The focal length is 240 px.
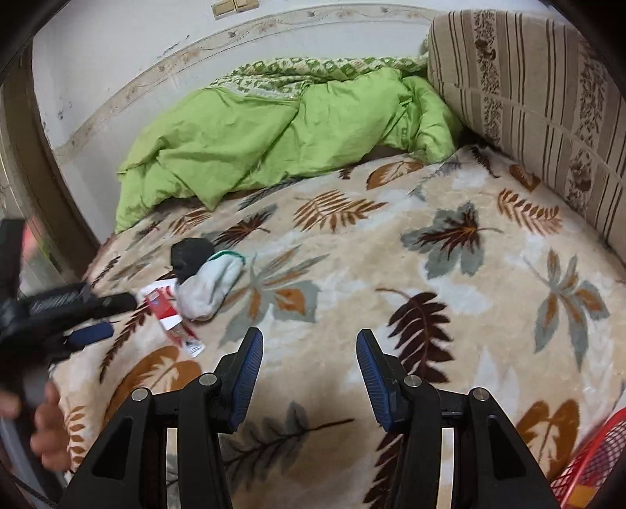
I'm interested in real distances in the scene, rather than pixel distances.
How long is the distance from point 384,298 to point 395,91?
0.567 metres

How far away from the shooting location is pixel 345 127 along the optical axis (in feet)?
1.631

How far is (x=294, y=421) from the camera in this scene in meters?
0.162

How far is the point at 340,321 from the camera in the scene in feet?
0.754

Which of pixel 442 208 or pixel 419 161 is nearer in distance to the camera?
pixel 442 208

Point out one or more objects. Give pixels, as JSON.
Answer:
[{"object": "red basket", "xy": [587, 462]}]

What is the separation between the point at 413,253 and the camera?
27.2 centimetres

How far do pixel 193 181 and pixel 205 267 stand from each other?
0.344m

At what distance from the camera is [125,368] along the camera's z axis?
23.3 cm

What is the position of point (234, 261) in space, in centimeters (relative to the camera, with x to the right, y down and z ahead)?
(-9.6, -1.1, 30.1)

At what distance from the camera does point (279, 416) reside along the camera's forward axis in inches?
6.63

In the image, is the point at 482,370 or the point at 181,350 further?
the point at 181,350

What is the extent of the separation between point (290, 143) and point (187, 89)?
0.557m

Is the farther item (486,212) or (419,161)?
(419,161)

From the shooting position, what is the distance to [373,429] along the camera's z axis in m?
0.142

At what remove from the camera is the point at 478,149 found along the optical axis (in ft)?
1.584

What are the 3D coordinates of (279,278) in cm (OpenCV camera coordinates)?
(-3.7, 1.0, 30.4)

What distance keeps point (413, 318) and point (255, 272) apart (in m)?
0.211
